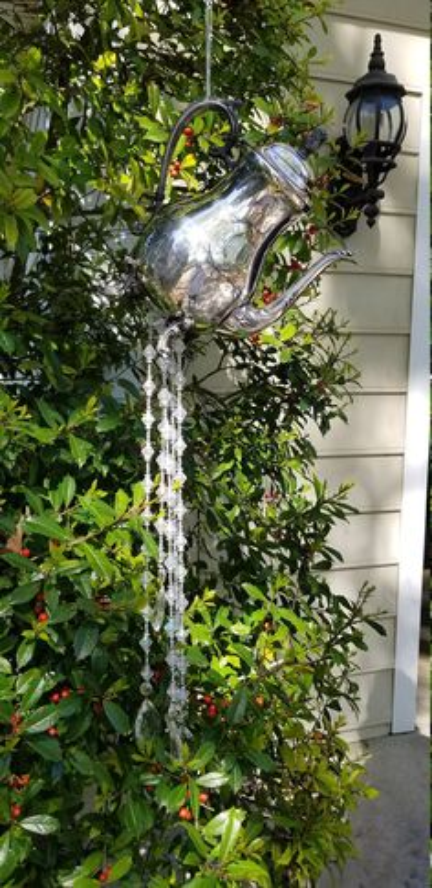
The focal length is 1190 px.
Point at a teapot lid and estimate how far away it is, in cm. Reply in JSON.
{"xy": [290, 167], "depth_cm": 125.7}
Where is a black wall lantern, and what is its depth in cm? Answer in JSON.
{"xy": [368, 143], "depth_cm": 221.2}
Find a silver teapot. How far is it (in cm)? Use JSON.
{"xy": [226, 235], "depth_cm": 128.7}
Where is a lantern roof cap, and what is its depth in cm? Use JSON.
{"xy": [376, 75], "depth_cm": 224.1}
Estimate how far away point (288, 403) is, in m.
1.764
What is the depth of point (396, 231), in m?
2.503
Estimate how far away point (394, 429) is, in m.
2.571
